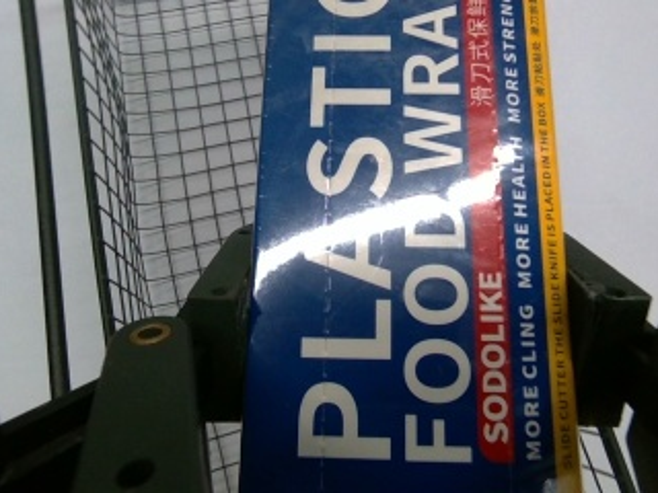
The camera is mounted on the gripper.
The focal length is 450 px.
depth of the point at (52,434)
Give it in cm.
Close to 6.8 cm.
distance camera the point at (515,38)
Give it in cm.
Its depth is about 8.4 cm.
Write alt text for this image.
A blue box of Sodolike plastic food wrap between the jaws of a gripper, in front of a black wire basket.
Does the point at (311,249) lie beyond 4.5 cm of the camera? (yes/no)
yes
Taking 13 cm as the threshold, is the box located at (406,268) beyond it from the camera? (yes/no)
no
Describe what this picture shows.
A dark robotic gripper holds a blue box of plastic food wrap with red and yellow stripes, with a black wire basket on a pale surface behind it.
